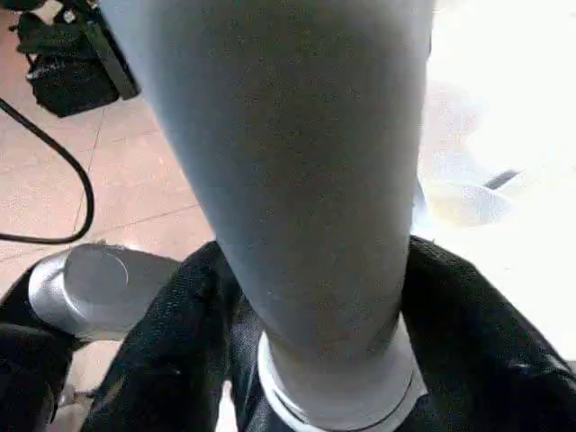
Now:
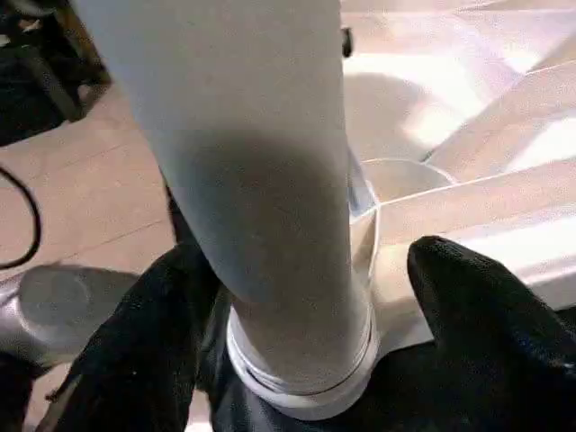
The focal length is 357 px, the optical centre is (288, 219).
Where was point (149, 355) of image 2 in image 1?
on the gripper
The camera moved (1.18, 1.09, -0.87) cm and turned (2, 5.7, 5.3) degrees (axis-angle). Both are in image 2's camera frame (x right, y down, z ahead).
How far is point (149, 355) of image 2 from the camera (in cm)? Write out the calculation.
Same point in image 1: it moves with the camera, so can't triangulate
Depth by eye: about 6.2 cm
